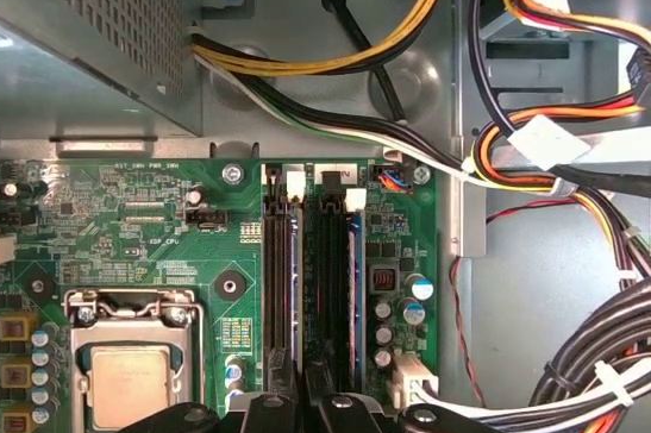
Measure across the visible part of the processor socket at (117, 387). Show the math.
Actual size ≈ 3.0 cm
Opposite edges: (89, 387), (169, 387)
Size in the image = 169 − 89 = 80 px
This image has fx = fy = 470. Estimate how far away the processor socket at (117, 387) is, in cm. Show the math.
Depth = focal length × actual size ÷ size in the image = 470 × 3.0 ÷ 80 = 17.6 cm
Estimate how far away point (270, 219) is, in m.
0.16
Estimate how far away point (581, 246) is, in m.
0.20
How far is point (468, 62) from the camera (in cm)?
18.7
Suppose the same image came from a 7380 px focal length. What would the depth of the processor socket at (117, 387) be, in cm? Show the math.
Depth = focal length × actual size ÷ size in the image = 7380 × 3.0 ÷ 80 = 276.8 cm
